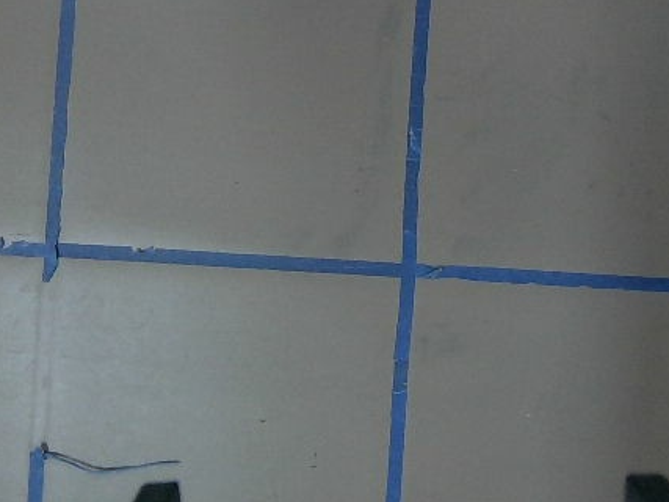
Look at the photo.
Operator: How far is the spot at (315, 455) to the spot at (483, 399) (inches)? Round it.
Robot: 5
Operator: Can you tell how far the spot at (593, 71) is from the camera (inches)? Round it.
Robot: 20
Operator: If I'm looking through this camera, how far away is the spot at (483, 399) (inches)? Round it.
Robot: 20
